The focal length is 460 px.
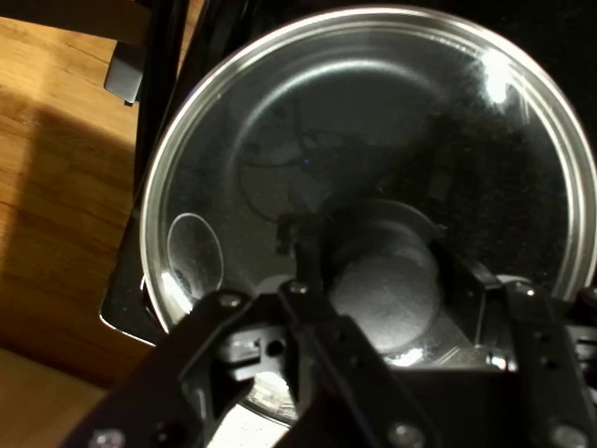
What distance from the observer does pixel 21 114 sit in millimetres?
1175

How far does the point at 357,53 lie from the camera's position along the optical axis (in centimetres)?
18.5

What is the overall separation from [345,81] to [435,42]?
3.8 centimetres

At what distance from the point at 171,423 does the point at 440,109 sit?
0.165m

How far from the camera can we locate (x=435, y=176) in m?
0.213

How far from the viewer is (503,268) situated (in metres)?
0.220

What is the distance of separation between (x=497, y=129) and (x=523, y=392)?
0.140 meters

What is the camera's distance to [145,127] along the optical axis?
362mm

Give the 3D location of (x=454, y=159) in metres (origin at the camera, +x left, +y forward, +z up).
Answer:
(-0.071, 0.208, 0.029)

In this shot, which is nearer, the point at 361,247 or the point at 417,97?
the point at 361,247

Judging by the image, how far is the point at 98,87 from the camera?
3.770 feet

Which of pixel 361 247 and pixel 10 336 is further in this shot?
pixel 10 336

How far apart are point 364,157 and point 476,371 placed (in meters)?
0.127

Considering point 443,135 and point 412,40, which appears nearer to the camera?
point 412,40

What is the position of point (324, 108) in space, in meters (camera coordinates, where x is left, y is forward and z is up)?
(-0.011, 0.198, 0.050)

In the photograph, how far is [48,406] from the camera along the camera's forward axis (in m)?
1.241

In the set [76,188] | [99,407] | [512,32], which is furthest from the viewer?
[76,188]

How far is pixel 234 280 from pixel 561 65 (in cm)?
23.5

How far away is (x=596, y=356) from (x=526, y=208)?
103 millimetres

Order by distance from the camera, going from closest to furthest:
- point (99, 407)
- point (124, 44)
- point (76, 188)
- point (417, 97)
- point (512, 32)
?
point (99, 407) < point (417, 97) < point (512, 32) < point (124, 44) < point (76, 188)

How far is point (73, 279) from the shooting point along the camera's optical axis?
4.297 ft

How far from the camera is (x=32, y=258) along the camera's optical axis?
1.294 metres

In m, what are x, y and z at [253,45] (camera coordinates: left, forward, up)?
(0.017, 0.177, 0.069)
